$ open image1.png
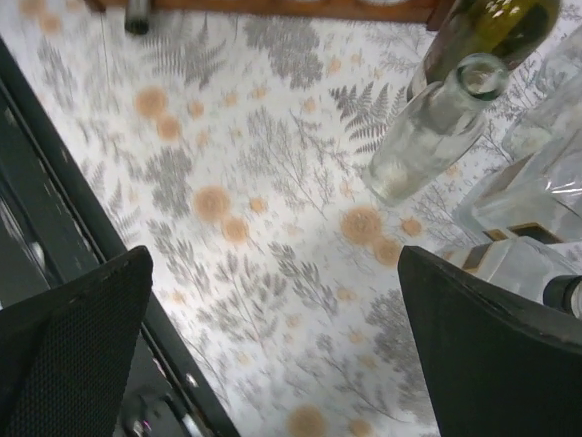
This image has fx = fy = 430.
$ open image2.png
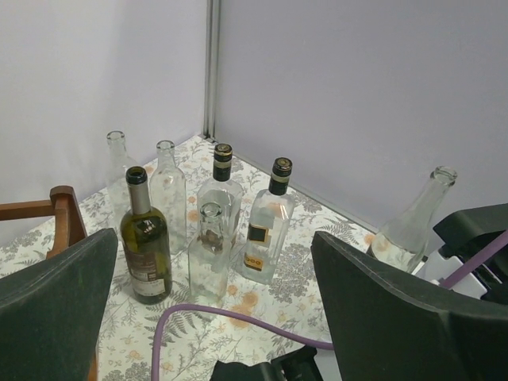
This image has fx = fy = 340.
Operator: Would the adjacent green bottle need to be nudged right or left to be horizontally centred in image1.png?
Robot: left
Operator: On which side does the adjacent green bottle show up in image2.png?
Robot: left
